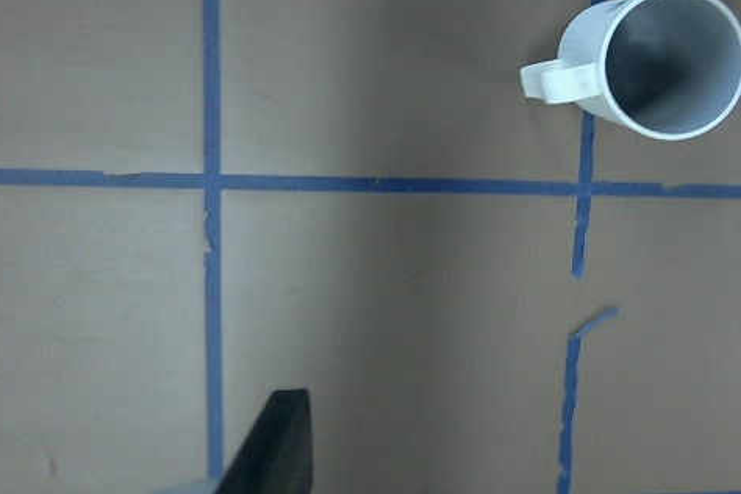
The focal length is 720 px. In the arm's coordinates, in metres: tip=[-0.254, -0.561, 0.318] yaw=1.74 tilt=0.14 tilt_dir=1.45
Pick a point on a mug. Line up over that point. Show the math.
Mug: pixel (651, 60)
Where the gripper would land: (422, 166)
Error right in the picture ≈ 0.153 m
Error up in the picture ≈ 0.067 m
Picture right, in the arm's axes = (cos(yaw), sin(yaw)) = (cos(1.74), sin(1.74)) = (-0.168, 0.986)
Picture up, in the arm's axes = (-sin(yaw), cos(yaw)) = (-0.986, -0.168)
Move = error right * picture right + error up * picture up = 0.153 * (-0.168, 0.986) + 0.067 * (-0.986, -0.168) = (-0.092, 0.140) m
Target = tip + move = (-0.254, -0.561) + (-0.092, 0.140) = (-0.346, -0.421) m
Length of the move = sqrt((-0.092)^2 + 0.140^2) = 0.168 m
Lined up before moving (within 0.02 m)? 0.168 >= 0.02, so no
